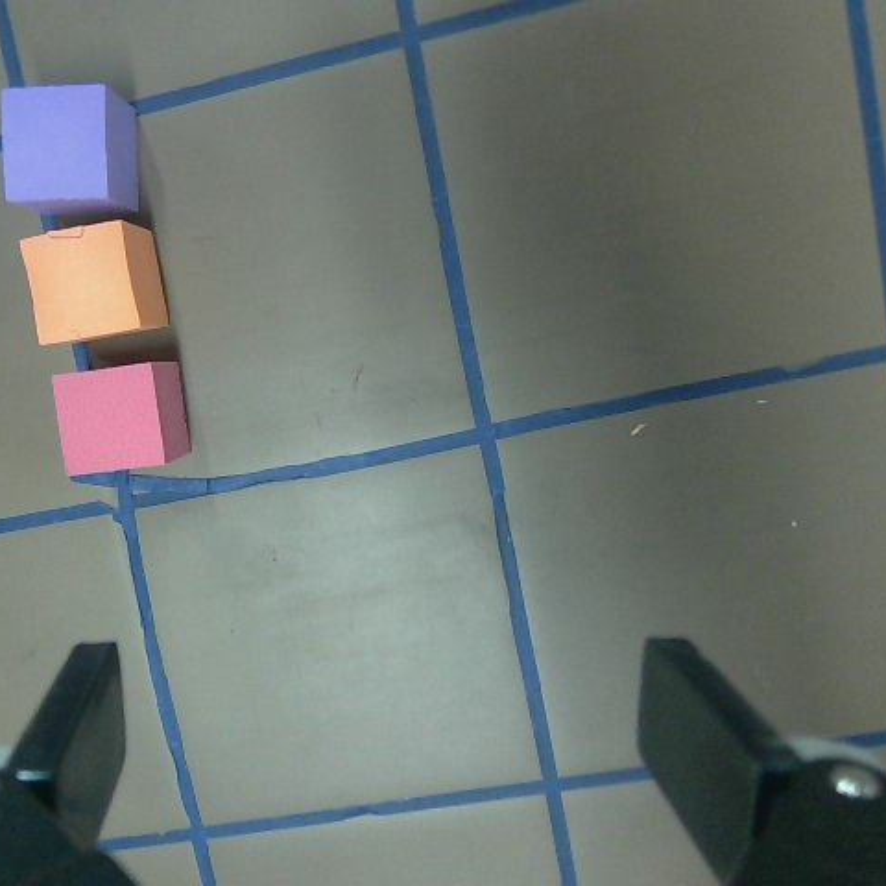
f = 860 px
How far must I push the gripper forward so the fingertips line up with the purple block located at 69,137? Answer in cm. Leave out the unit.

33.7

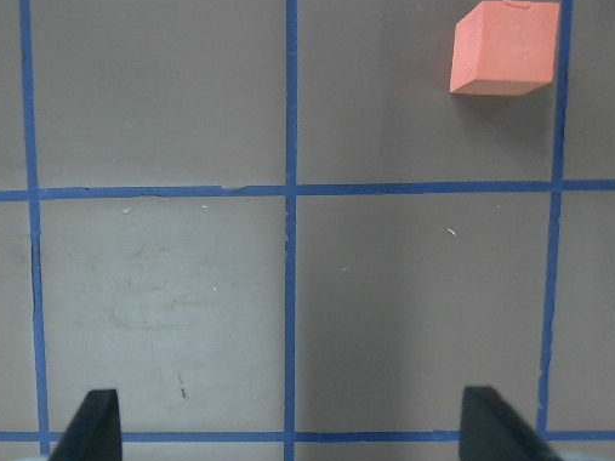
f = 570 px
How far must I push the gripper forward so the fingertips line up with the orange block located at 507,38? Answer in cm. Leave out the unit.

32.1

